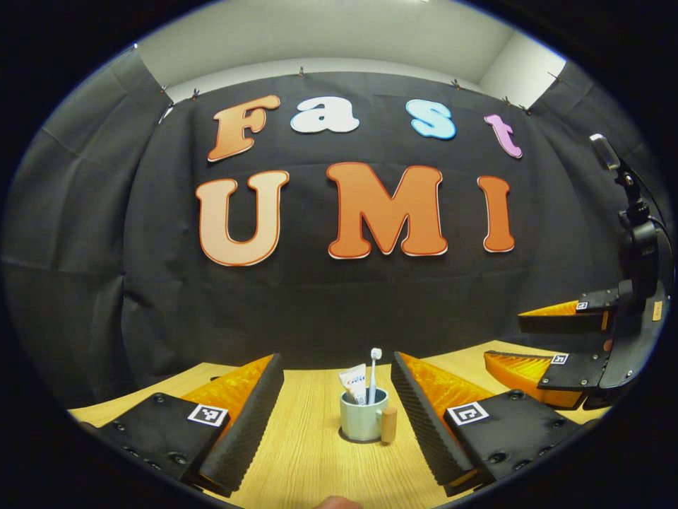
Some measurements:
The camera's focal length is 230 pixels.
the toothpaste tube at column 354, row 383 depth (from camera) = 29.2 cm
true distance the toothpaste tube at column 354, row 383 to point column 516, row 254 = 80.4 cm
depth of point column 492, row 294 = 67.2 cm
